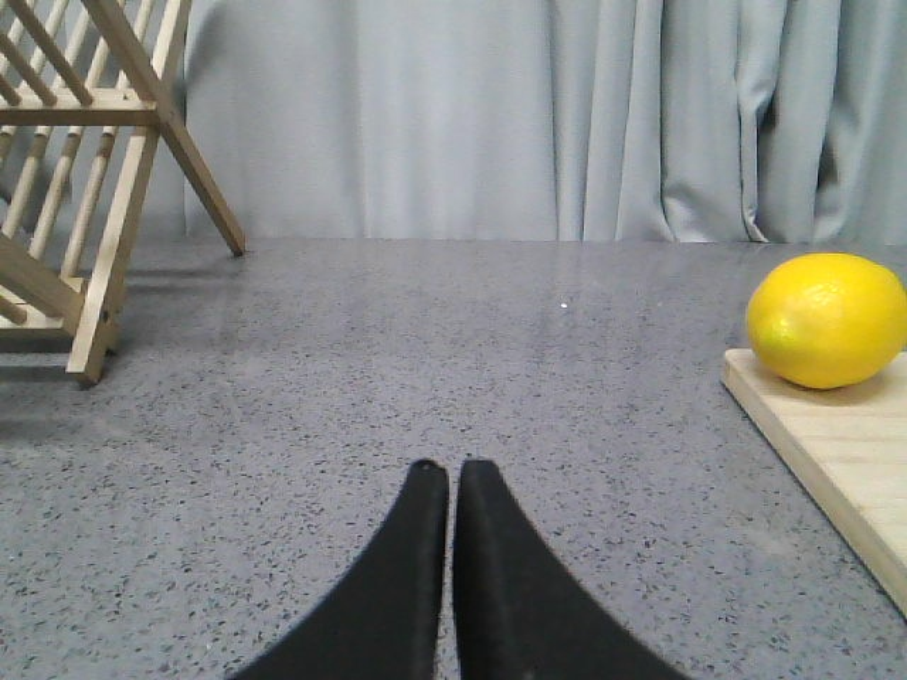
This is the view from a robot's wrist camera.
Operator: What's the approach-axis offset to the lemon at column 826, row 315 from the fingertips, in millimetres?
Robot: 197 millimetres from the fingertips.
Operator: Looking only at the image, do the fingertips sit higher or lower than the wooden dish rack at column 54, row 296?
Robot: The fingertips are lower in the image.
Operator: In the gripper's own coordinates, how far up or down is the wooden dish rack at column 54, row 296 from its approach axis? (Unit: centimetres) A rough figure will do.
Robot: Go 5 centimetres down.
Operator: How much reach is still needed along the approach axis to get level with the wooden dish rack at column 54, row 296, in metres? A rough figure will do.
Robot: Around 0.25 metres forward.
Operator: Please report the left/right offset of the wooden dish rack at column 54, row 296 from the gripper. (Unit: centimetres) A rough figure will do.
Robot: Just about 20 centimetres to the left.
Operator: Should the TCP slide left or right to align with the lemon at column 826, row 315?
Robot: The lemon at column 826, row 315? right.
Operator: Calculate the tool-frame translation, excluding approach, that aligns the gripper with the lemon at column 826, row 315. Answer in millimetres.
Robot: Move 171 millimetres to the right and 41 millimetres down.
